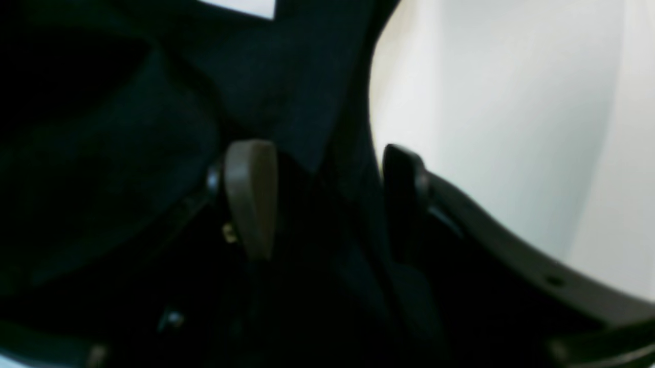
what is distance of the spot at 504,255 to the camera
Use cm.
about 5.9 centimeters

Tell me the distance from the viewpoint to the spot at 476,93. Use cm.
about 12.8 centimeters

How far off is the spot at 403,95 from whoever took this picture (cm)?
about 12.3 centimeters

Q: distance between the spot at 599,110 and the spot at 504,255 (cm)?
about 13.5 centimeters

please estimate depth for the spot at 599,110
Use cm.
about 13.8 centimeters

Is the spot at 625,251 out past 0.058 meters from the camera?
yes

